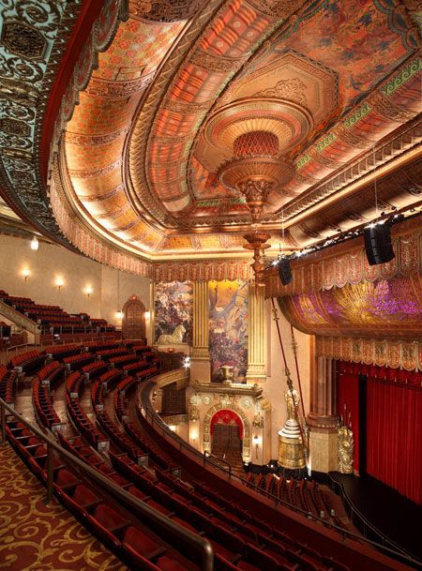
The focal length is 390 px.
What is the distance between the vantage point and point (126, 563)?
2064 mm

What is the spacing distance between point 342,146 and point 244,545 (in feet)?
21.3

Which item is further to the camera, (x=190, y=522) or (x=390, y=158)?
(x=390, y=158)

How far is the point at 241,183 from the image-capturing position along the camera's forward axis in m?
7.27

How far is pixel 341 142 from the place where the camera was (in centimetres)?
705

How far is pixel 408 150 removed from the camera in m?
6.54

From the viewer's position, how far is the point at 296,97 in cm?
616

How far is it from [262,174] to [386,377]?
531 cm

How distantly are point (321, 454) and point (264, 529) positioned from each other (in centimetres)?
640

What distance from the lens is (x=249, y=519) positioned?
188 inches

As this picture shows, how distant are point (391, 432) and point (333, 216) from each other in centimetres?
532

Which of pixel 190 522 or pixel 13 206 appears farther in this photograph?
pixel 13 206

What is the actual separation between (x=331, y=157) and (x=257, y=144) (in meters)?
1.64

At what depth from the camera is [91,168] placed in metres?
6.57

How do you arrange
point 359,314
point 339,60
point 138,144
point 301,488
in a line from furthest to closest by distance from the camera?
point 301,488 → point 359,314 → point 138,144 → point 339,60

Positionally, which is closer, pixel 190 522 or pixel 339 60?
pixel 190 522

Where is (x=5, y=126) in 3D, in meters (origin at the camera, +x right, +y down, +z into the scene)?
(-1.78, -1.38, 3.35)

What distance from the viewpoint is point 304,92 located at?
6.03 metres

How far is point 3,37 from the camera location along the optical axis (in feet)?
7.73

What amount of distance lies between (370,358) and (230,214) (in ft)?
16.6

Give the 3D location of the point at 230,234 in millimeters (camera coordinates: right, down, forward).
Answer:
(567, -1492, 11438)

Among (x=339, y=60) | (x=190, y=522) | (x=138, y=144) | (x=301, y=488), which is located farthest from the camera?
(x=301, y=488)

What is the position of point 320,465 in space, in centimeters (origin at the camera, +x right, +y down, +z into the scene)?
(294, 485, 1045)
